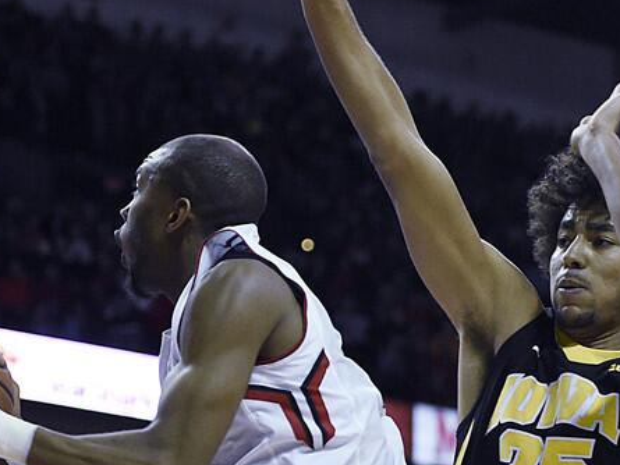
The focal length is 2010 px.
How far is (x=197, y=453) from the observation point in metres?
3.88

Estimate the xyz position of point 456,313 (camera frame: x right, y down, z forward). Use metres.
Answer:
(0.31, 0.18, 4.32)

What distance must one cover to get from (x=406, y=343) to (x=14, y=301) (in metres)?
4.70

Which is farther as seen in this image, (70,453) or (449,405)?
(449,405)

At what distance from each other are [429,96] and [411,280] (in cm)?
570

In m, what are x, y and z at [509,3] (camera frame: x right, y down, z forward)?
(2.74, -3.15, 27.86)

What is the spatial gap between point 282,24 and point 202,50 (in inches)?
114

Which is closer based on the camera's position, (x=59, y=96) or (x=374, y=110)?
(x=374, y=110)

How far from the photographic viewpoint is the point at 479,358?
14.0ft

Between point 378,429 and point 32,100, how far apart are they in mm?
18395

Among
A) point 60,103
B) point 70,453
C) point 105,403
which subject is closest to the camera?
point 70,453

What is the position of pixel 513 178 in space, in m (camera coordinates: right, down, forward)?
(2.59, -0.68, 25.70)

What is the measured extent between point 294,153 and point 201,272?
779 inches

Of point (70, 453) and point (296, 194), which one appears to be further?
point (296, 194)

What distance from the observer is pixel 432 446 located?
68.0ft

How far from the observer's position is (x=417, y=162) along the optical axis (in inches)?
165

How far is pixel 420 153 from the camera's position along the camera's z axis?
13.8 ft

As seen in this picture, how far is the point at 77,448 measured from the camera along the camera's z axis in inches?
150

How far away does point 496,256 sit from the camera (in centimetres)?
431

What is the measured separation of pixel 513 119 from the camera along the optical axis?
27.1 meters

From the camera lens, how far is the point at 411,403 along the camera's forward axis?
2067 centimetres

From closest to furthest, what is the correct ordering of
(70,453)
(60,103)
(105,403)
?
(70,453) < (105,403) < (60,103)

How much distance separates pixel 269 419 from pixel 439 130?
2187cm
